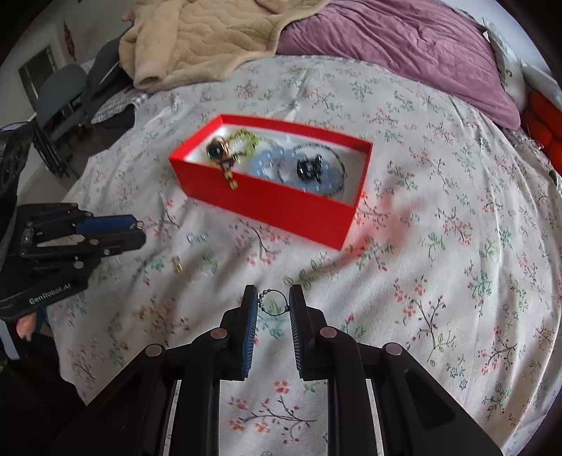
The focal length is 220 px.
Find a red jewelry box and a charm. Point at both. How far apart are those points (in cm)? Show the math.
Red jewelry box: pixel (320, 219), depth ≈ 16.1 cm
Charm: pixel (309, 170), depth ≈ 17.2 cm
Difference across the image ≈ 4.3 cm
Depth difference = 17.2 - 16.1 = 1.1 cm
Total distance = √(difference across the image² + depth difference²) = √(4.3² + 1.1²) = 4.4 cm
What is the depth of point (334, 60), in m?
0.381
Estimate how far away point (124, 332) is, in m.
0.150
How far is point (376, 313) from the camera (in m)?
0.146
